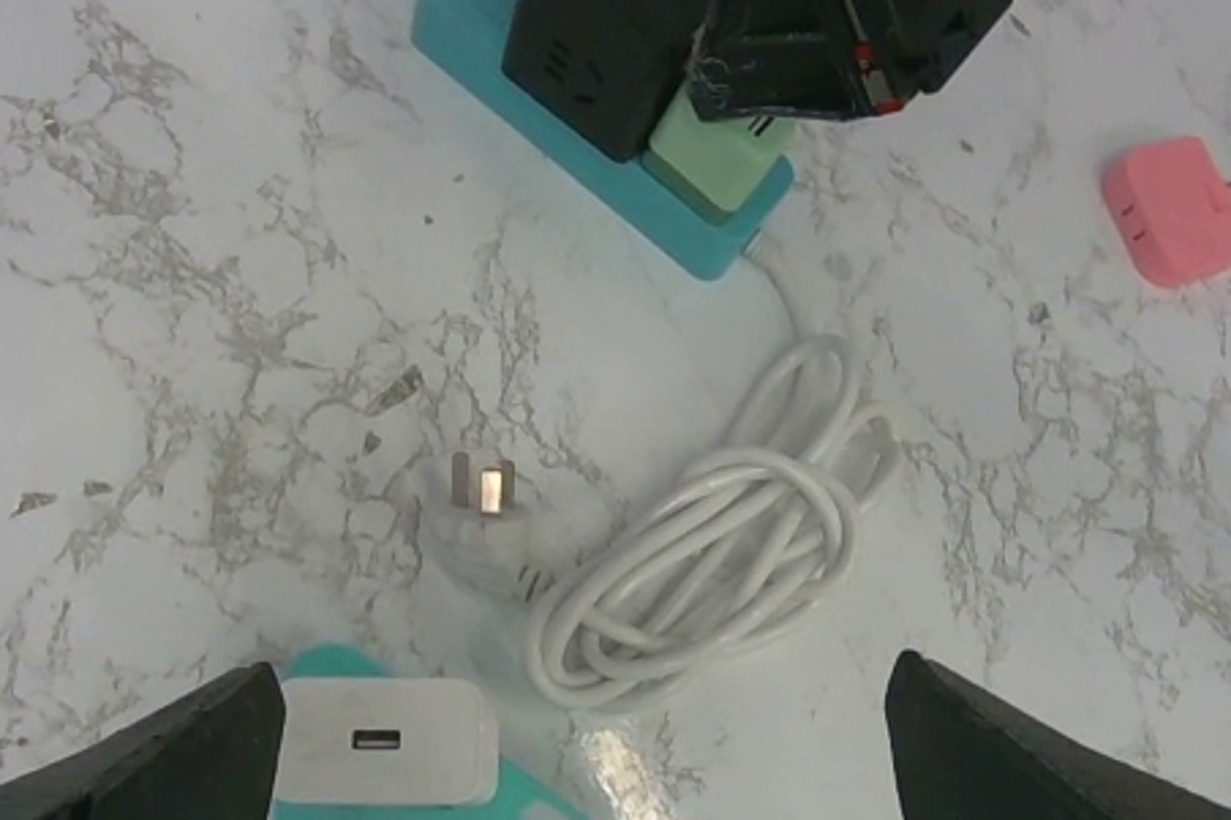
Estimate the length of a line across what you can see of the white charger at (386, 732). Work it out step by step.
Physical size: about 3.1 cm
Edge pixels: (386, 679), (386, 805)
Size in pixels = 805 - 679 = 126 px
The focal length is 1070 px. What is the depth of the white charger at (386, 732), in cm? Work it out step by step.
Distance from the camera = focal length * physical size / size in pixels = 1070 * 3.1 / 126 = 26.3 cm
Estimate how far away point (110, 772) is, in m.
0.10
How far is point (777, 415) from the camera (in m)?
0.42
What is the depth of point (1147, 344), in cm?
47.8
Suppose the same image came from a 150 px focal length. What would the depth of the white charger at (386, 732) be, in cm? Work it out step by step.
Distance from the camera = focal length * physical size / size in pixels = 150 * 3.1 / 126 = 3.7 cm
